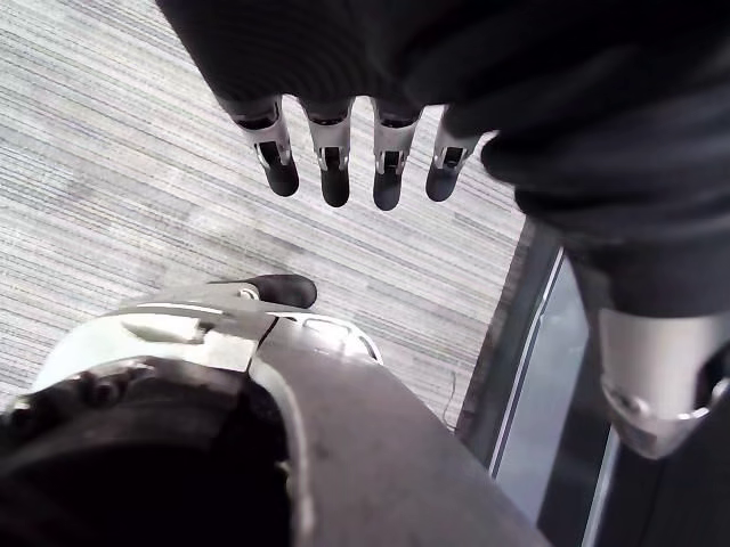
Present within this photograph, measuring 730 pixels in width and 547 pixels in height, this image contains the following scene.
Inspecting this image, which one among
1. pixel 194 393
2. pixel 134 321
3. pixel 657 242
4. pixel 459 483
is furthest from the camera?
pixel 134 321

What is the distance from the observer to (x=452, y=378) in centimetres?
61.6

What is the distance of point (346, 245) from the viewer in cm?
58.6

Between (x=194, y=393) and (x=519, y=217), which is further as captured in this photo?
(x=519, y=217)

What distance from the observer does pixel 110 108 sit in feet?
1.66

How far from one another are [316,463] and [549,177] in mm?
76

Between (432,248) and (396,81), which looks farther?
(432,248)

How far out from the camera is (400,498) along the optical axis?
7.9 cm

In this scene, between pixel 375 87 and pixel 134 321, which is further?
pixel 134 321

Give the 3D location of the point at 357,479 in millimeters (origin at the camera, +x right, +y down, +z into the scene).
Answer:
(-4, 45, 79)

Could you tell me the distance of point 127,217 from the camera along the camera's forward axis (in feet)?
1.67

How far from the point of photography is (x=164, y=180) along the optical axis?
521 mm

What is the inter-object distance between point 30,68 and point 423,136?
592mm

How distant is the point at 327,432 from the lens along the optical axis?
3.58 inches

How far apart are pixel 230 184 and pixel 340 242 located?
0.19 m

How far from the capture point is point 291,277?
0.56 metres

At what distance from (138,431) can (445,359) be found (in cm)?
56.1

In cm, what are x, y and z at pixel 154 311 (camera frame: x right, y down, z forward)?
(-10.7, 1.3, 16.8)

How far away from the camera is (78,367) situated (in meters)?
0.14

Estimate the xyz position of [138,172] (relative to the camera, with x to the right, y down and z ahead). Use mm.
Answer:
(-350, -165, 513)

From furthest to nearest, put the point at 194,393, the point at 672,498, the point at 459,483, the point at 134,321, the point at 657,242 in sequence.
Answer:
the point at 672,498, the point at 134,321, the point at 194,393, the point at 459,483, the point at 657,242

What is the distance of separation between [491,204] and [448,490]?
617 mm

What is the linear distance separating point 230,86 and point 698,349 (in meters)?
0.12
